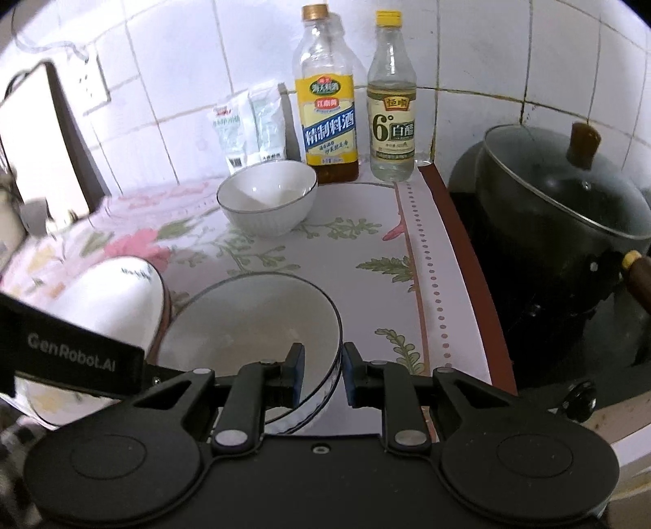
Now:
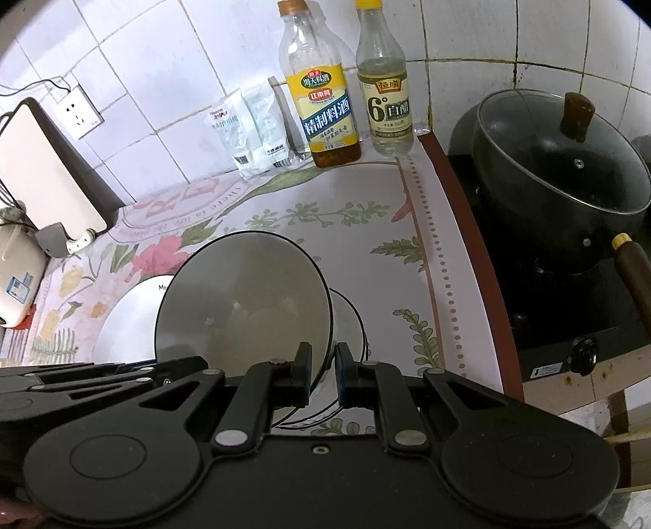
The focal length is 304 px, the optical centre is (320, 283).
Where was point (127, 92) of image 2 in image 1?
[139, 75]
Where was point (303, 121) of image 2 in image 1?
[305, 129]
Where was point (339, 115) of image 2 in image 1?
[342, 128]
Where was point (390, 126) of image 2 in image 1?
[392, 147]
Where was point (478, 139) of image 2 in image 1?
[481, 167]
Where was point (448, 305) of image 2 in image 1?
[438, 325]
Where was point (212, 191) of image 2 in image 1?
[199, 193]
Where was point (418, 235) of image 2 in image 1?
[410, 255]
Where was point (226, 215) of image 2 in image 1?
[208, 216]
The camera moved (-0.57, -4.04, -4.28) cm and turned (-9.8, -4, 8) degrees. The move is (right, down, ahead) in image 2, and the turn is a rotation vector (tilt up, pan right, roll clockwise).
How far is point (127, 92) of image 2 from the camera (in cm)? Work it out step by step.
Match in image 1: (139, 75)
Lens distortion: too large to triangulate
Estimated depth ≈ 34.3 cm
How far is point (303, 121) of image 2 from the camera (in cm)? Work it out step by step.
Match in image 1: (305, 129)
Lens distortion: too large to triangulate
Estimated depth ≈ 37.2 cm
